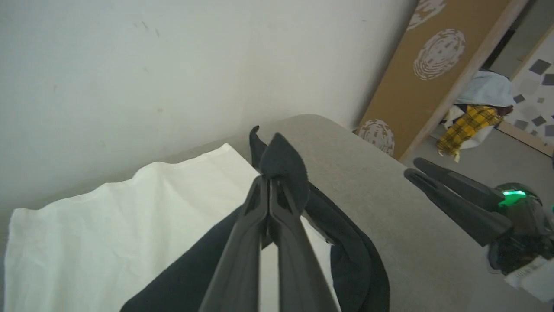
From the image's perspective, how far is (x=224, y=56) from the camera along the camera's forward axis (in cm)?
47.4

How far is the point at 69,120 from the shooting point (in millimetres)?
369

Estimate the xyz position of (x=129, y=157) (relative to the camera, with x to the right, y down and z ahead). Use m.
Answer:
(-0.333, 0.015, 0.484)

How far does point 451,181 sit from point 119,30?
19.56 inches

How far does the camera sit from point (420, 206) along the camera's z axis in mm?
394

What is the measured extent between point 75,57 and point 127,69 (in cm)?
7.3

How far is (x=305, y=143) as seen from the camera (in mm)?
494

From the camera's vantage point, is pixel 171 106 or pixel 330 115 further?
pixel 330 115

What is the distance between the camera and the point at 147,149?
49.8 centimetres

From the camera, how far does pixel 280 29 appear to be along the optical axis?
0.516 metres

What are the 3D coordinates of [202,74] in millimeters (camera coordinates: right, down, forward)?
(-161, -168, 469)

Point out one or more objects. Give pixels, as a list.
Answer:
- pinched cuff [283, 166]

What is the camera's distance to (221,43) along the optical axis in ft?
1.480

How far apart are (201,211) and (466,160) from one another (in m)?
1.515

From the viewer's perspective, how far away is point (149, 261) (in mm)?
244

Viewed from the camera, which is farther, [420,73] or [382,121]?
[382,121]

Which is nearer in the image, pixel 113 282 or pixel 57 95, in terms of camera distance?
pixel 113 282

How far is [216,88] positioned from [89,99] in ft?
0.794
